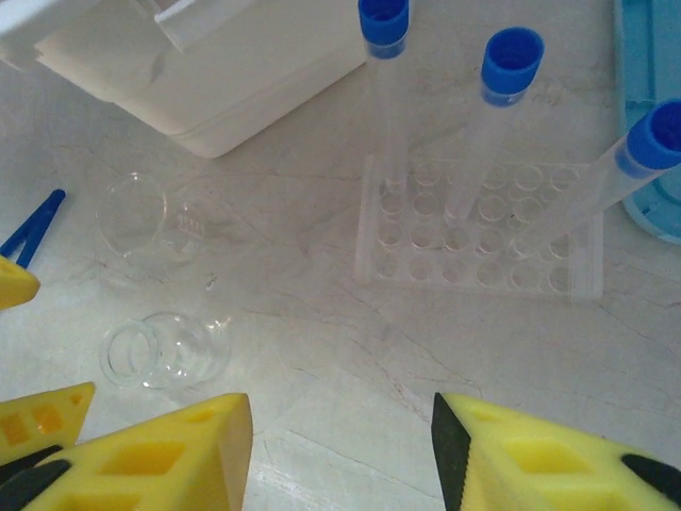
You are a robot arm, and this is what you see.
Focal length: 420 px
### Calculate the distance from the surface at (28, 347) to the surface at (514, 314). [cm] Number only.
34.9

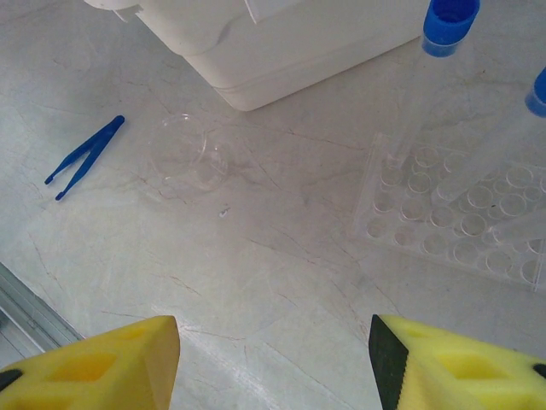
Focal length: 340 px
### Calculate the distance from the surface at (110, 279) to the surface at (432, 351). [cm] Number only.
30.2

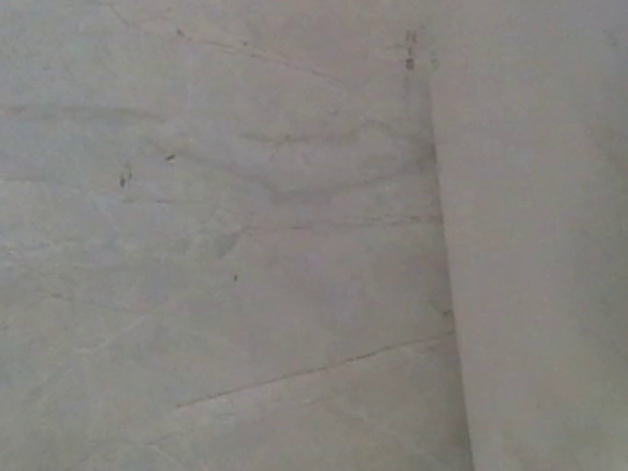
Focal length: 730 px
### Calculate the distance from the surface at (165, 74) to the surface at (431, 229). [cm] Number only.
11.3

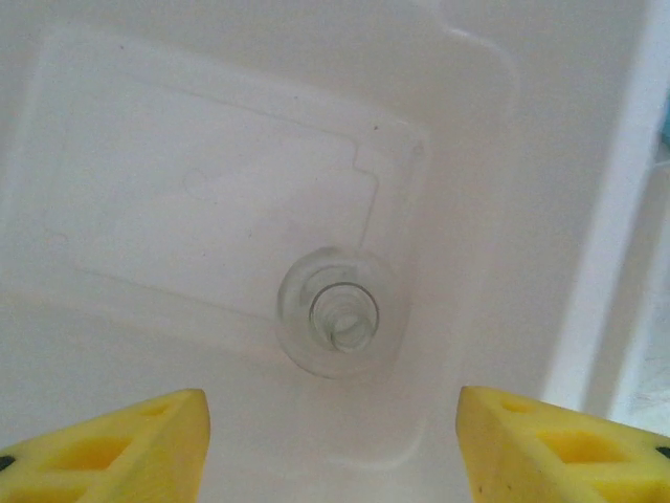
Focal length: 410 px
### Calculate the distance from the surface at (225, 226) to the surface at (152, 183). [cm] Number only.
5.8

